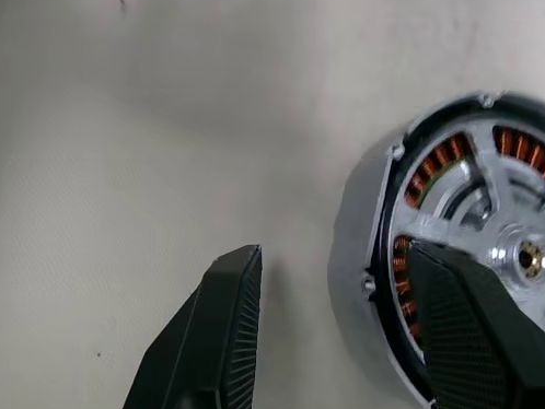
From the lens, point (473,234) is about 0.116 m away.
From the lens, point (230,404) is about 0.062 m away.
From the lens, point (265,129) is about 0.134 m away.
